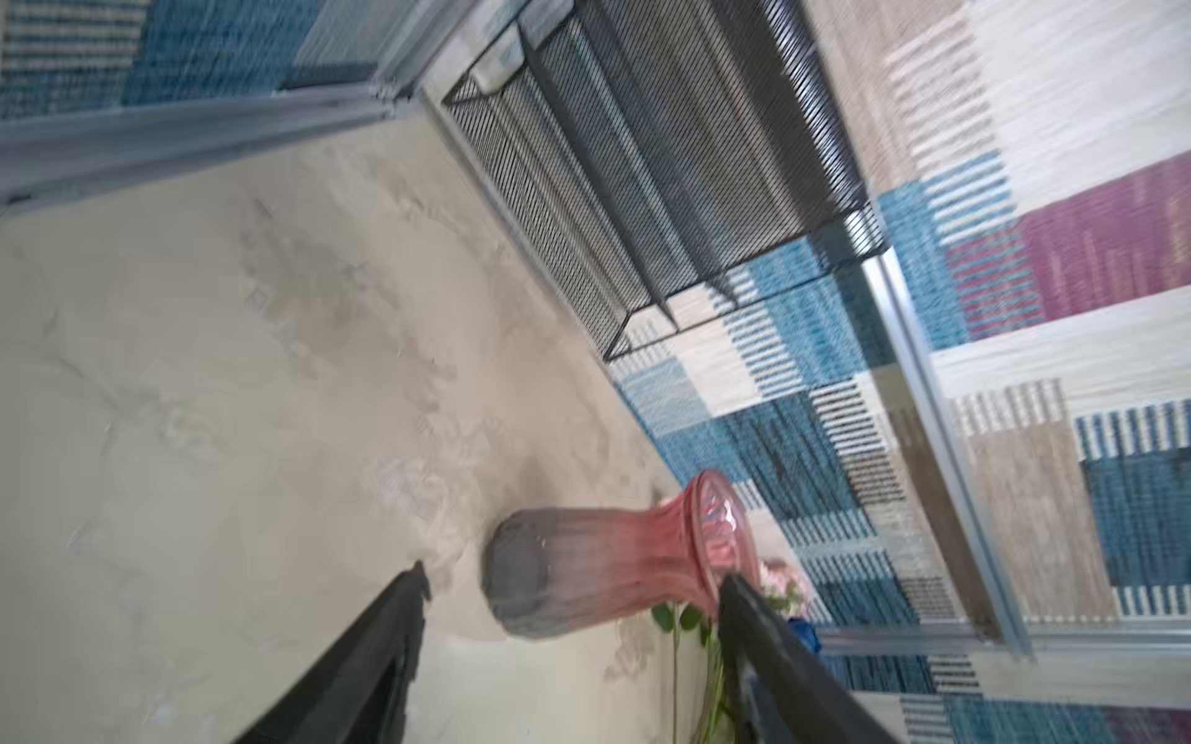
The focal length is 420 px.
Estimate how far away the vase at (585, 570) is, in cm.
35.4
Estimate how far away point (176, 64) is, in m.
0.319
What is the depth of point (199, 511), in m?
0.245
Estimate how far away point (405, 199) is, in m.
0.456
